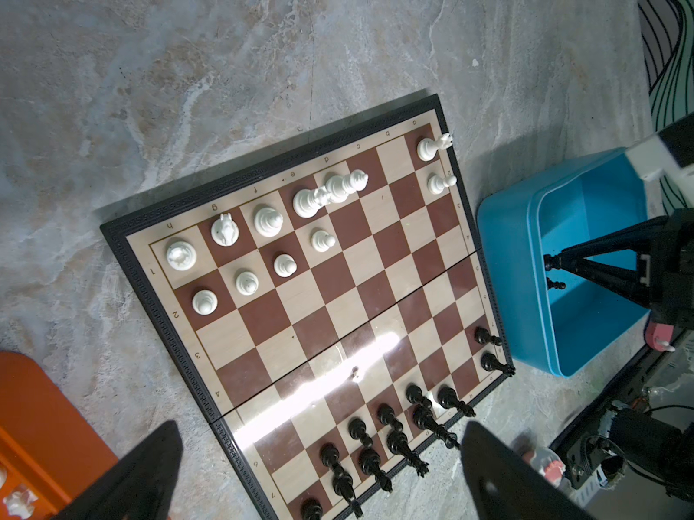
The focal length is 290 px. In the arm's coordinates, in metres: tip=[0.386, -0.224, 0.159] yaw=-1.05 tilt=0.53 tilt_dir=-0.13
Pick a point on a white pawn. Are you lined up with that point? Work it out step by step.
White pawn: pixel (429, 147)
Where the gripper would land: (257, 331)
Gap right in the image ≈ 0.148 m
Gap up in the image ≈ 0.140 m
Image right, in the arm's axes = (cos(yaw), sin(yaw)) = (cos(-1.05), sin(-1.05)) = (0.498, -0.867)
Image up, in the arm's axes = (-sin(yaw), cos(yaw)) = (0.867, 0.498)
Move = gap right × image right + gap up × image up = 0.148 × (0.498, -0.867) + 0.140 × (0.867, 0.498) = (0.195, -0.059) m
Goal = tip + move = (0.386, -0.224) + (0.195, -0.059) = (0.581, -0.283) m
Distance to move = √(0.195² + (-0.059)²) = 0.204 m
Lined up (within 0.02 m)? 0.204 ≥ 0.02, so no
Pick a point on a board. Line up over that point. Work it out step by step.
Board: pixel (299, 356)
Where the gripper would land: (257, 331)
Gap right in the image ≈ 0.032 m
Gap up in the image ≈ -0.022 m
Image right, in the arm's axes = (cos(yaw), sin(yaw)) = (cos(-1.05), sin(-1.05)) = (0.498, -0.867)
Image up, in the arm's axes = (-sin(yaw), cos(yaw)) = (0.867, 0.498)
Move = gap right × image right + gap up × image up = 0.032 × (0.498, -0.867) + (-0.022) × (0.867, 0.498) = (-0.003, -0.039) m
Goal = tip + move = (0.386, -0.224) + (-0.003, -0.039) = (0.383, -0.263) m
Distance to move = √((-0.003)² + (-0.039)²) = 0.039 m
Already lined up (within 0.02 m)? 0.039 ≥ 0.02, so no
